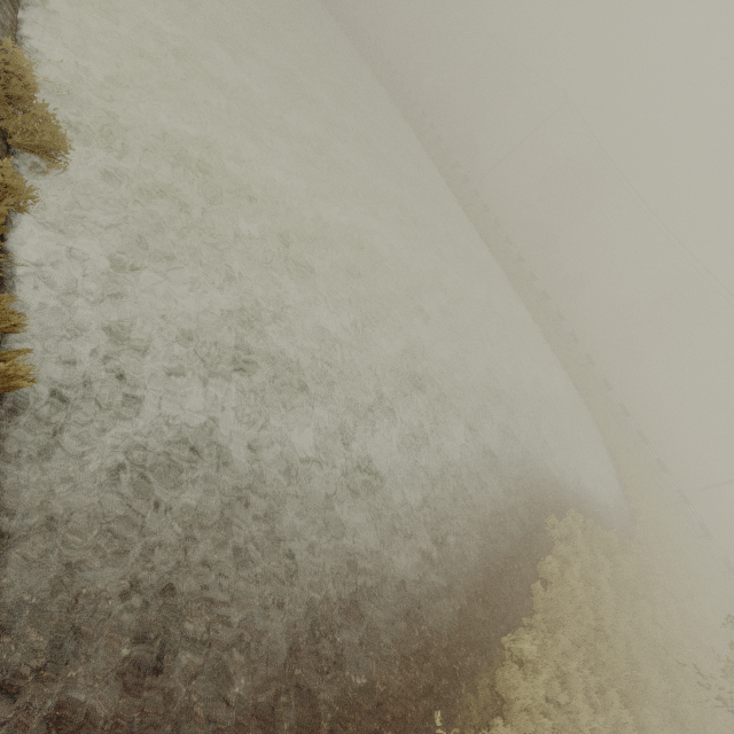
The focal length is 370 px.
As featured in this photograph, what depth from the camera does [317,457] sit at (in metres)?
6.15

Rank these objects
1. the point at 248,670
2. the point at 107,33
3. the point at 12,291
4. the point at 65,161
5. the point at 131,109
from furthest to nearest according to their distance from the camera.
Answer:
1. the point at 107,33
2. the point at 131,109
3. the point at 65,161
4. the point at 12,291
5. the point at 248,670

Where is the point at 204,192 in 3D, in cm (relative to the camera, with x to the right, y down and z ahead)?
(-366, -395, 828)

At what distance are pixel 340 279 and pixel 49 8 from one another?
8497 millimetres

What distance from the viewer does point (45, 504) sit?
11.6 feet

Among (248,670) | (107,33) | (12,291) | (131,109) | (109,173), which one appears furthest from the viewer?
(107,33)

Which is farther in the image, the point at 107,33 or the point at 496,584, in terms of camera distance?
the point at 107,33

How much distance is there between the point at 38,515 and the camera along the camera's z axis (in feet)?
11.3

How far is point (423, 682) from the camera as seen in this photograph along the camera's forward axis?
5.17 metres

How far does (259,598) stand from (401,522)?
2.97m

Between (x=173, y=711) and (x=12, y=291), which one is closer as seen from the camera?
(x=173, y=711)

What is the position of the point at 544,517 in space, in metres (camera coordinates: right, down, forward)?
(5.07, 4.31, 10.49)

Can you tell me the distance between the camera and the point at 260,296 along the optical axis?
755 cm

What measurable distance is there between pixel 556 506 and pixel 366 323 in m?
8.31

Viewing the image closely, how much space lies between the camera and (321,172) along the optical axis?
1405 centimetres

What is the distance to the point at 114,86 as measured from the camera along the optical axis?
8188mm

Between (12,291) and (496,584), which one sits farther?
(496,584)

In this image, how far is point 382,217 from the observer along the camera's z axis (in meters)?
16.0

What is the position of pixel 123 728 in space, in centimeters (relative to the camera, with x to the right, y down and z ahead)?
(-205, 304, 308)
